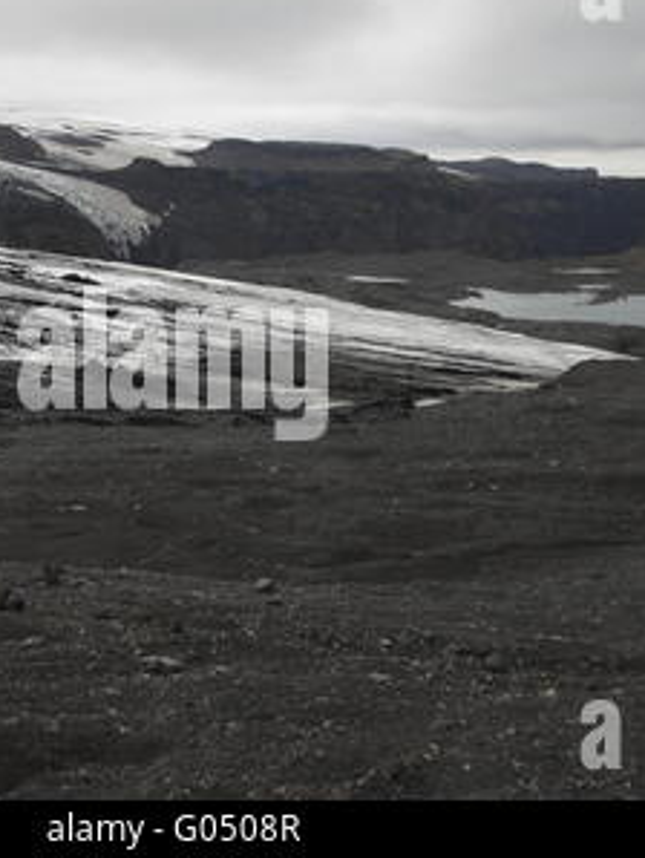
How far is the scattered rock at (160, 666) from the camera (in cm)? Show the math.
Edges: (141, 664), (184, 665)
Real size ≈ 34.7 cm
Apparent size = √((184 - 141)² + (665 - 664)²) = 43 px
Focal length ≈ 1510 px
Distance = focal length · real size / apparent size = 1510 · 34.7 / 43 = 1218.5 cm
